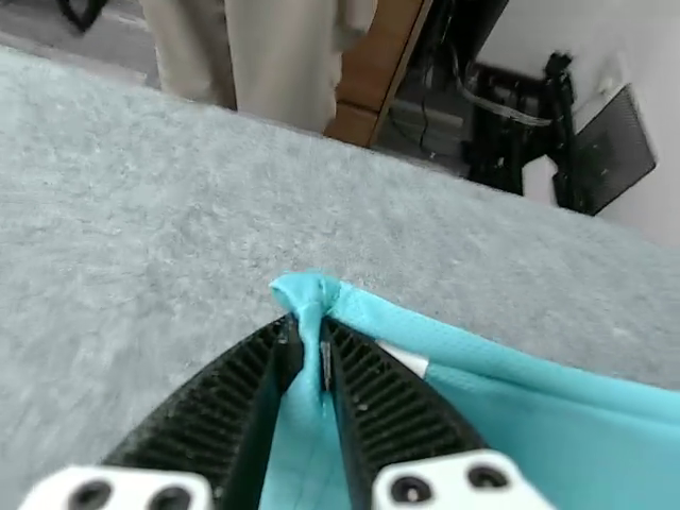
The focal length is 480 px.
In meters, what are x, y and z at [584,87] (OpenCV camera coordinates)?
(0.615, -0.384, 1.160)

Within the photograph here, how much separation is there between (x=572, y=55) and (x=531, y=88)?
0.394 feet

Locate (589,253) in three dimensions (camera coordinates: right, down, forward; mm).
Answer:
(201, 4, 373)

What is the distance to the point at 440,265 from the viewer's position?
13.69 inches

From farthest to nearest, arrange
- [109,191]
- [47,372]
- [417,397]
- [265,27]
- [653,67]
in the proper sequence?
[653,67] → [265,27] → [109,191] → [47,372] → [417,397]

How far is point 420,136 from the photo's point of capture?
1.228m

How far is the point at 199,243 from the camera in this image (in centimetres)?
32.9

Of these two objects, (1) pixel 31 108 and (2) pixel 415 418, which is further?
(1) pixel 31 108

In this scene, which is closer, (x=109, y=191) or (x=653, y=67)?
(x=109, y=191)

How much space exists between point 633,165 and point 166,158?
3.091 feet

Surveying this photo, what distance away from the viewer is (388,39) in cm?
74.4

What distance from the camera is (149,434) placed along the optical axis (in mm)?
85

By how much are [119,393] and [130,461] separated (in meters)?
0.217

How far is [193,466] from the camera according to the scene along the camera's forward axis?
0.256ft

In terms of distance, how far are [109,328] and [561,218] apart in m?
0.340

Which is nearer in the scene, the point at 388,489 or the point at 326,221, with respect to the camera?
the point at 388,489

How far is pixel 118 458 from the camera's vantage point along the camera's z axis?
79 mm

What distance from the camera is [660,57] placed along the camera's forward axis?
0.905 metres

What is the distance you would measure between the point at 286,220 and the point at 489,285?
152 mm

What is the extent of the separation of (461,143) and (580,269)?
918 millimetres

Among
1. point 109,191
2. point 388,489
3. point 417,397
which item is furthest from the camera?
point 109,191

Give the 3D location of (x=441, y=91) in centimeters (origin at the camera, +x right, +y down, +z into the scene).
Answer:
(30.9, -42.4, 131.4)

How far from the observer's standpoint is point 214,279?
31.7cm
